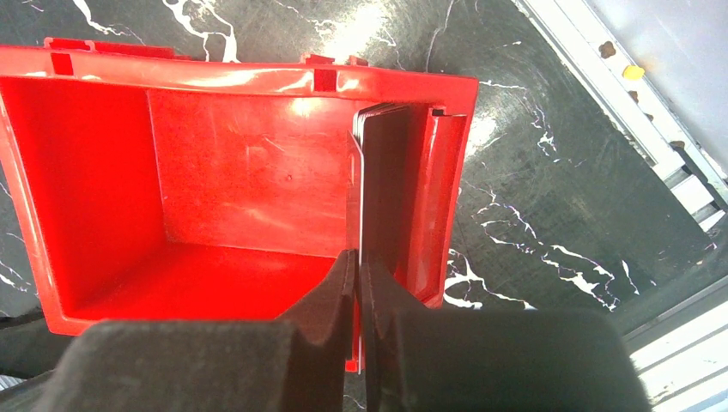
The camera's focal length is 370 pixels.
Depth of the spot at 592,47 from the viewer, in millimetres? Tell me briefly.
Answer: 194 millimetres, roughly.
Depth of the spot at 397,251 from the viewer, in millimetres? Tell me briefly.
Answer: 151 millimetres, roughly.
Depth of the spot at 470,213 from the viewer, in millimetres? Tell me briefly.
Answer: 210 millimetres, roughly.
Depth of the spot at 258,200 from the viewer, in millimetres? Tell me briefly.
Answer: 211 millimetres, roughly.
